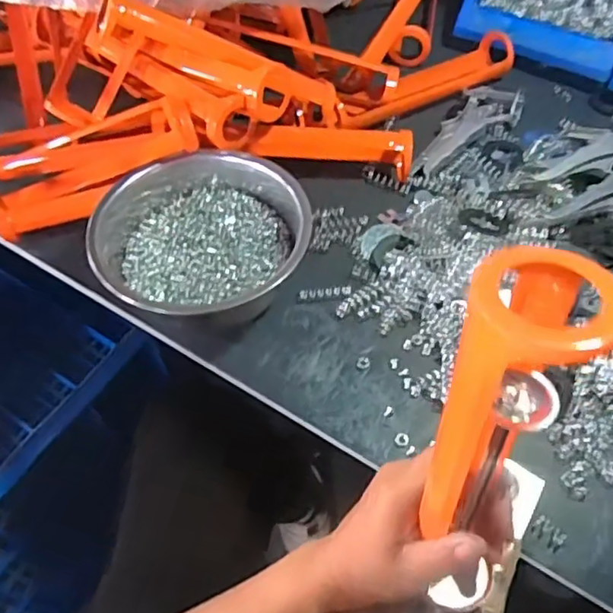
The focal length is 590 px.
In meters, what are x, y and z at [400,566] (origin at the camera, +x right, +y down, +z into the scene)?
(0.050, 0.139, 0.313)

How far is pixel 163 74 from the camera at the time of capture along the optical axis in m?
0.564

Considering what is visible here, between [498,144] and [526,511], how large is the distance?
1.328ft

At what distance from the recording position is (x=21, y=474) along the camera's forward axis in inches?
25.98

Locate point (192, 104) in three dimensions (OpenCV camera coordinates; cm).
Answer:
(-10.8, -19.0, 55.0)

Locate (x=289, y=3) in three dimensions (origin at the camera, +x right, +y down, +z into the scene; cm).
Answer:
(-1.8, -32.1, 62.1)

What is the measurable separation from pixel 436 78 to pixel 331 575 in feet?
1.856

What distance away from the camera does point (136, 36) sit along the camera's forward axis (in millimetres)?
575

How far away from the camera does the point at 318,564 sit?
1.157ft

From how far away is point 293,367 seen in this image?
0.506 metres

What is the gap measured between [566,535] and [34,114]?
0.677 m

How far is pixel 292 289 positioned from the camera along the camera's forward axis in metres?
0.550

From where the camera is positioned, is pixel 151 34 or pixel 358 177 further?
pixel 358 177

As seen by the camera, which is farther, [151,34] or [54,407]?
[54,407]

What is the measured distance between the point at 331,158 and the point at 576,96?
0.337 m

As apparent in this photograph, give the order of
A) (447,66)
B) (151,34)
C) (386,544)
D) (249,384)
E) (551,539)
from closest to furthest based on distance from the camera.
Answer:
(386,544) < (551,539) < (249,384) < (151,34) < (447,66)

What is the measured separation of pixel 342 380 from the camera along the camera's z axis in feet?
1.628

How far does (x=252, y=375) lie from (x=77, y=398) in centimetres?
30.8

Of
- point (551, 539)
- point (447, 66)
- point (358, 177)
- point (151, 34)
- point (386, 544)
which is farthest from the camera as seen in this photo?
point (447, 66)

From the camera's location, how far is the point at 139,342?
0.746m

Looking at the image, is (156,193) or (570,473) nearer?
(570,473)

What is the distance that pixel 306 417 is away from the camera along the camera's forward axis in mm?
476

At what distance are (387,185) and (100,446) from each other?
0.501 meters
